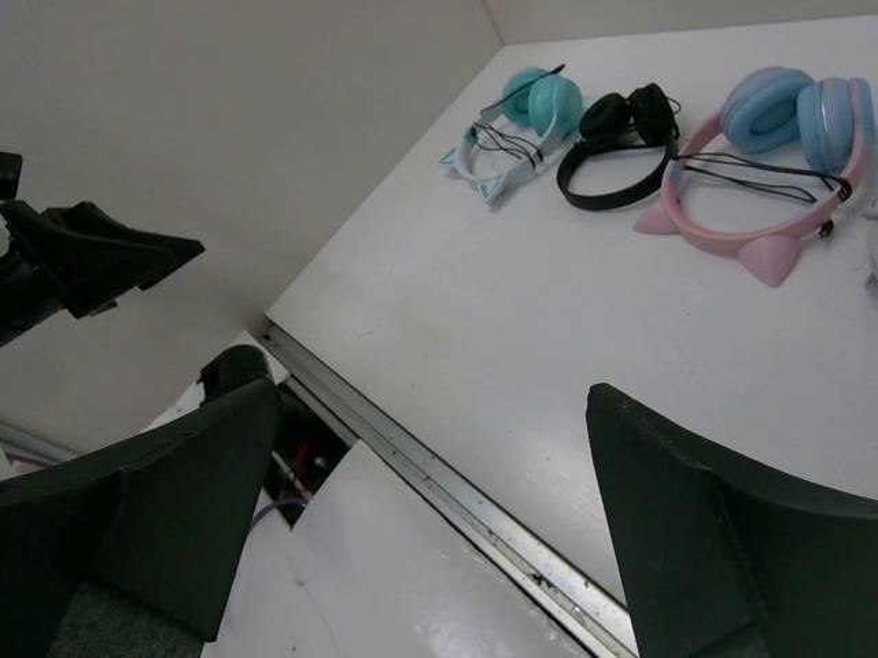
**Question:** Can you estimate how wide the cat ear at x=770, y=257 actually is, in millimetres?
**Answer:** 40 millimetres

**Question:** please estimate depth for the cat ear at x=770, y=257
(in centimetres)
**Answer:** 48.2 centimetres

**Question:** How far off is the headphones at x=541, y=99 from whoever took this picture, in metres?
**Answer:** 0.734 metres

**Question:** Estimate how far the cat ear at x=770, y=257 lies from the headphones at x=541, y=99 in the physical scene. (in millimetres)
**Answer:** 390 millimetres

